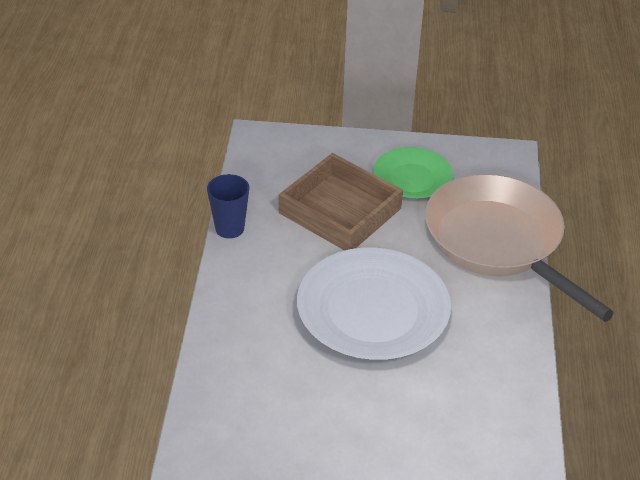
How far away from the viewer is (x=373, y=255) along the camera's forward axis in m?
1.922

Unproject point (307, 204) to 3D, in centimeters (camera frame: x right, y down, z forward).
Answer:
(-2.2, -6.4, 203.6)

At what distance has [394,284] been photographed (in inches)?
74.55

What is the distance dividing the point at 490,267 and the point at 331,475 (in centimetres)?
47.1

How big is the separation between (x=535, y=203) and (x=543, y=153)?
152.2cm

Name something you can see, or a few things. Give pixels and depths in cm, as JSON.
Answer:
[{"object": "pan", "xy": [502, 230], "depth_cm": 199.6}, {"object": "tray", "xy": [340, 202], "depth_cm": 204.2}]

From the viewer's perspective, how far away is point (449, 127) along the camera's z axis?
3.580m

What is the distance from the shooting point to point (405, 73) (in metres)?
3.133

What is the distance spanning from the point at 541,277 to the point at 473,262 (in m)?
0.131

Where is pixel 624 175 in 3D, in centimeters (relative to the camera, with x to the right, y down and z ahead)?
(92.2, -19.5, 342.8)

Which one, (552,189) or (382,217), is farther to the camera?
(552,189)

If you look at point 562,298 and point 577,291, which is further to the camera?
point 562,298

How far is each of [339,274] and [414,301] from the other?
135mm

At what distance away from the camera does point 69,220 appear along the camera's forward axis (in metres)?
3.225

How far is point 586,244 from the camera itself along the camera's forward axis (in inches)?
126.11

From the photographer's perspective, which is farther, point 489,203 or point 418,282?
point 489,203

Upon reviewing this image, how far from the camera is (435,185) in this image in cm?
207.5

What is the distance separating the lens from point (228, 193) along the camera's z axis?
197.1 centimetres
